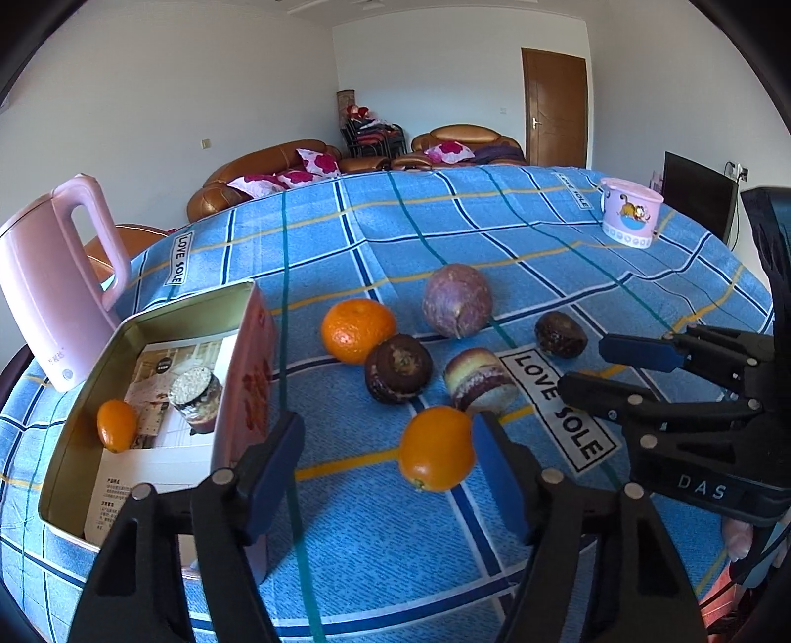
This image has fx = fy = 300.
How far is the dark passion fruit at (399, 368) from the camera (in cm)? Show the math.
Real size ≈ 4.1 cm
Edges: (367, 389), (427, 350)
Size in pixels = sqrt((427 - 367)^2 + (389 - 350)^2) = 72 px
Depth = focal length * real size / size in pixels = 300 * 4.1 / 72 = 17.1 cm
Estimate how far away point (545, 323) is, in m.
0.177
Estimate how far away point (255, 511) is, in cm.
6.3
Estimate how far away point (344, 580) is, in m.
0.096
